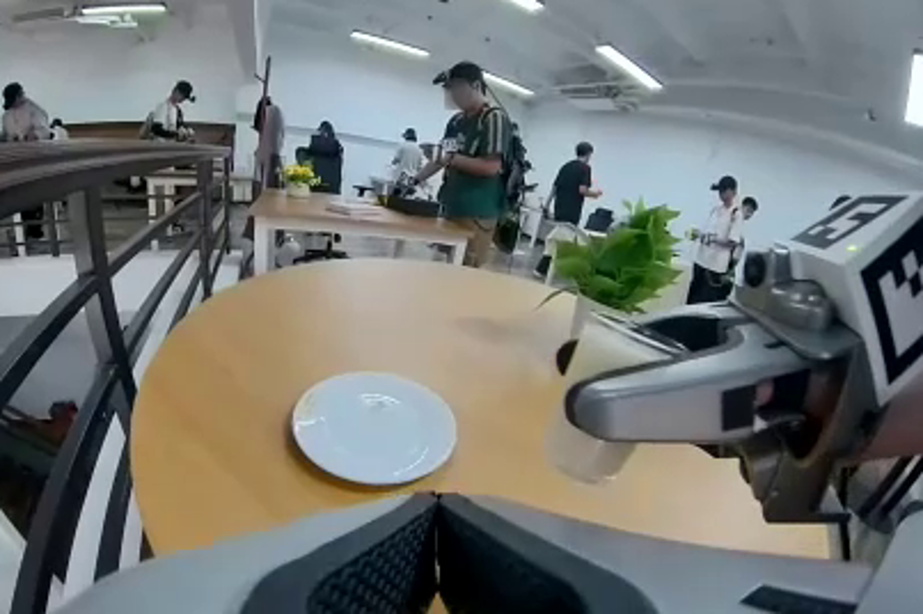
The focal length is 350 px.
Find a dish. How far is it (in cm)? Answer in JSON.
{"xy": [376, 424], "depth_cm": 31.9}
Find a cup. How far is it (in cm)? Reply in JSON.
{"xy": [589, 461], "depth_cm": 15.5}
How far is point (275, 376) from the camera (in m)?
0.362
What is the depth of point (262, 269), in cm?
133.2
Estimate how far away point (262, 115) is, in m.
2.168
